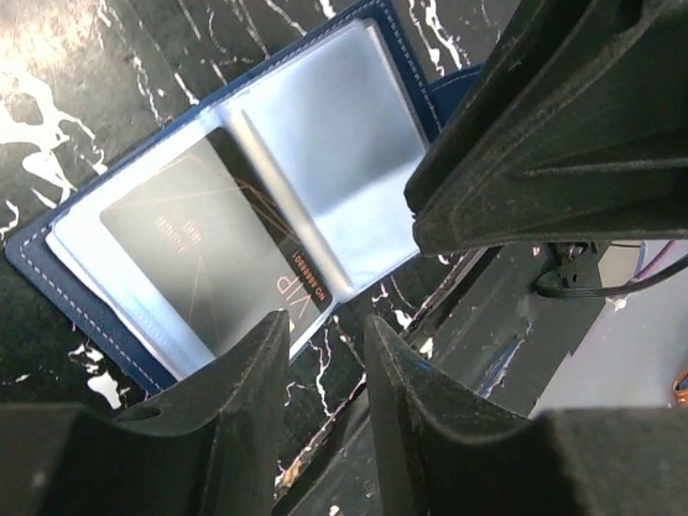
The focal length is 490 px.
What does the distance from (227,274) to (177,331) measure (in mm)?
27

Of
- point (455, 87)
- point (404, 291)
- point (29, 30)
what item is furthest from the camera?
point (404, 291)

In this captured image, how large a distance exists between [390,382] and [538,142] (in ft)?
0.245

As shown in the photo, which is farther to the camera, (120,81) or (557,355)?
(557,355)

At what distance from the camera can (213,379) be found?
0.090 metres

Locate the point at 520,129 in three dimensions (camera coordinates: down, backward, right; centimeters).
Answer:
(-3.2, -12.0, 4.3)

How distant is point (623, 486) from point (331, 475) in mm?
226

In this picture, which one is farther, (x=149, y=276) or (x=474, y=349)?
(x=474, y=349)

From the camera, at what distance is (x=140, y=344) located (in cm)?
16.2

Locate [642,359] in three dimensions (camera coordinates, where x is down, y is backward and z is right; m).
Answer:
(0.098, -0.469, 0.288)

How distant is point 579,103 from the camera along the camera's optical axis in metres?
0.117

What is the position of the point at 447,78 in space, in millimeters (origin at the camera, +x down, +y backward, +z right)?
(-71, -194, 41)

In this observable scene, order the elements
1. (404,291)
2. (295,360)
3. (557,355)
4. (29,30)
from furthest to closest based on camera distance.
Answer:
(557,355), (404,291), (295,360), (29,30)

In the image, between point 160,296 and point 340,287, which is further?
point 340,287

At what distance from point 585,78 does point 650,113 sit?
1.01 inches

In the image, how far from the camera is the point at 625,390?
17.69 inches

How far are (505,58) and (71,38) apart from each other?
13.1 centimetres

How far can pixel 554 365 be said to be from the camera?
0.357 m

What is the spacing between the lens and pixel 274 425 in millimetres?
114

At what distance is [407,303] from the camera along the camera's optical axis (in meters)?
0.254

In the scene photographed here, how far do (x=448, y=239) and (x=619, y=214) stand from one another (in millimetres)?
47

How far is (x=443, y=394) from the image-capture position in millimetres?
84

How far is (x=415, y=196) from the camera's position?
158mm
